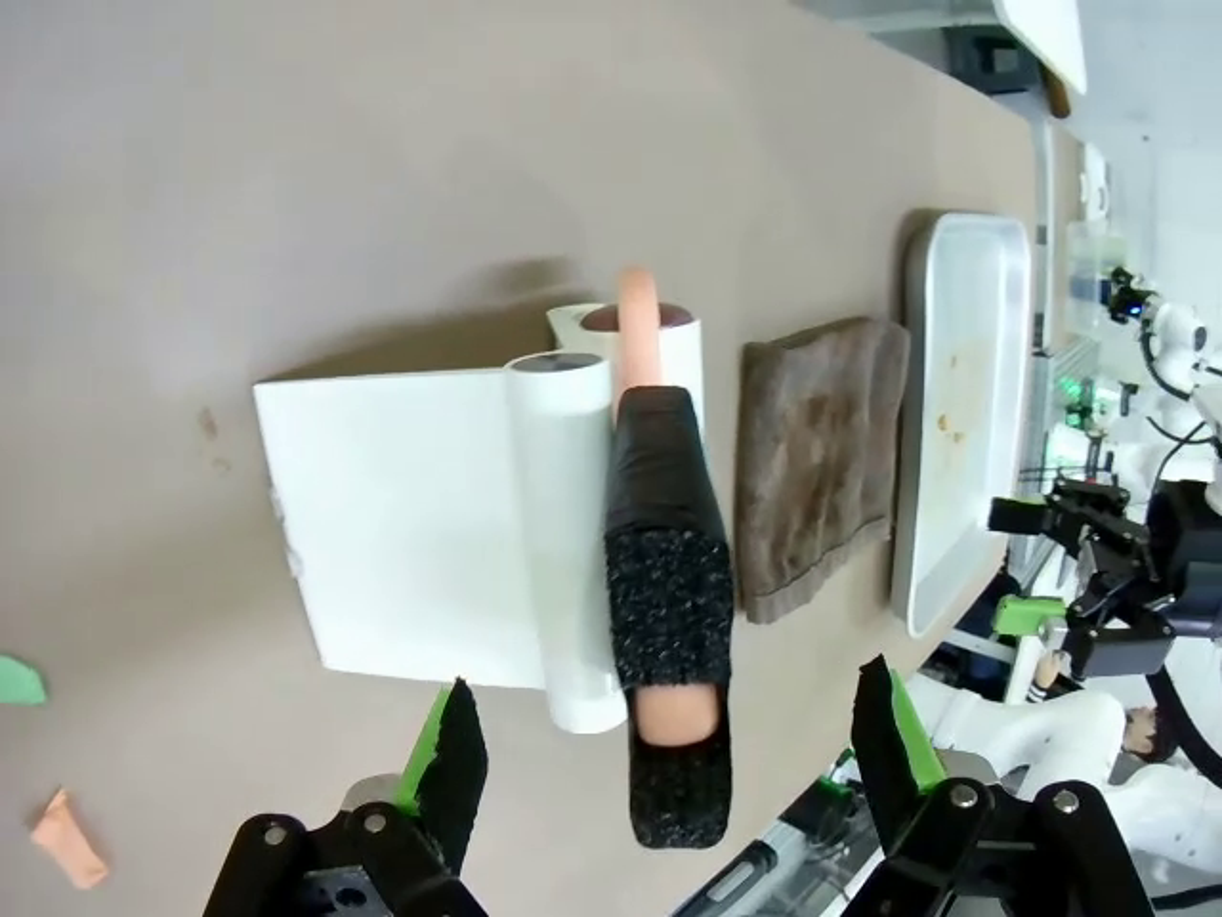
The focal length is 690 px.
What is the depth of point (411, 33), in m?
0.198
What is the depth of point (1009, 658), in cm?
185.1
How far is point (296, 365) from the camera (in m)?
0.203
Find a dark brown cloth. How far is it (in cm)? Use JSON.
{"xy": [821, 386], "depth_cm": 39.2}
